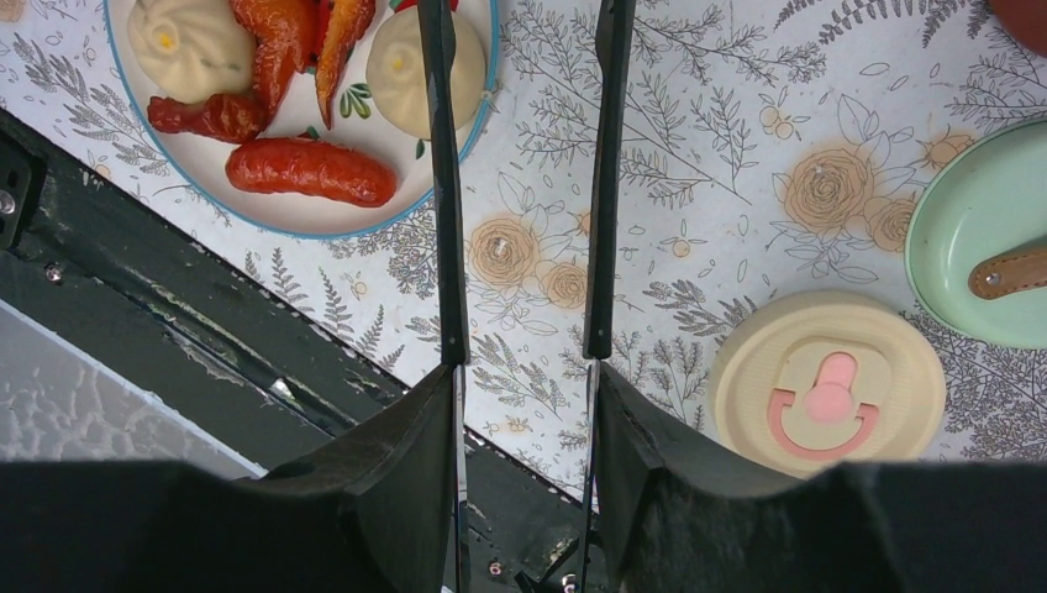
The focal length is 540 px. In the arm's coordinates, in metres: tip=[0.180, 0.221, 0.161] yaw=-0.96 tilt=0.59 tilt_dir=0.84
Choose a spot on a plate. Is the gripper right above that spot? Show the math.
Plate: pixel (299, 215)
Where the gripper would land: (571, 252)
Error right in the image ≈ -0.147 m
Error up in the image ≈ 0.021 m
Image right, in the arm's axes = (cos(yaw), sin(yaw)) = (cos(-0.96), sin(-0.96)) = (0.574, -0.819)
Image up, in the arm's axes = (-sin(yaw), cos(yaw)) = (0.819, 0.574)
Move = error right × image right + error up × image up = -0.147 × (0.574, -0.819) + 0.021 × (0.819, 0.574) = (-0.067, 0.132) m
Goal = tip + move = (0.180, 0.221) + (-0.067, 0.132) = (0.113, 0.353) m
Distance to move = √((-0.067)² + 0.132²) = 0.148 m
Lined up (within 0.02 m)? 0.148 ≥ 0.02, so no
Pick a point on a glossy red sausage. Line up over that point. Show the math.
Glossy red sausage: pixel (314, 167)
Where the gripper would land: (571, 252)
Error right in the image ≈ -0.126 m
Error up in the image ≈ 0.048 m
Image right, in the arm's axes = (cos(yaw), sin(yaw)) = (cos(-0.96), sin(-0.96)) = (0.574, -0.819)
Image up, in the arm's axes = (-sin(yaw), cos(yaw)) = (0.819, 0.574)
Move = error right × image right + error up × image up = -0.126 × (0.574, -0.819) + 0.048 × (0.819, 0.574) = (-0.033, 0.131) m
Goal = tip + move = (0.180, 0.221) + (-0.033, 0.131) = (0.147, 0.352) m
Distance to move = √((-0.033)² + 0.131²) = 0.135 m
Lined up already (within 0.02 m)? 0.135 ≥ 0.02, so no
